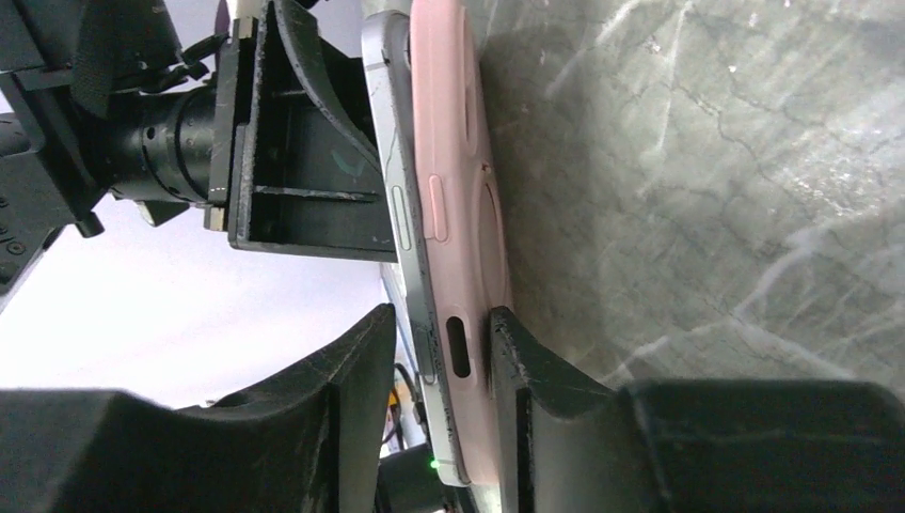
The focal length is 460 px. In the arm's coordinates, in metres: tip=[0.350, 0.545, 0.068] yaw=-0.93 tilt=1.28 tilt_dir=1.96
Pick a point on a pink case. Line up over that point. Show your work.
Pink case: at (454, 162)
Spot straight below the gripper: (562, 287)
Error right in the picture ≈ 0.002 m
Error up in the picture ≈ 0.052 m
Picture right, in the arm's axes = (cos(yaw), sin(yaw)) = (cos(-0.93), sin(-0.93)) = (0.598, -0.802)
Picture up, in the arm's axes = (-sin(yaw), cos(yaw)) = (0.802, 0.598)
Move = error right × picture right + error up × picture up = 0.002 × (0.598, -0.802) + 0.052 × (0.802, 0.598) = (0.043, 0.029) m
New position = tip + move = (0.350, 0.545) + (0.043, 0.029) = (0.393, 0.574) m
Distance to move = √(0.043² + 0.029²) = 0.052 m
Lined up before moving (within 0.02 m)? 0.052 ≥ 0.02, so no
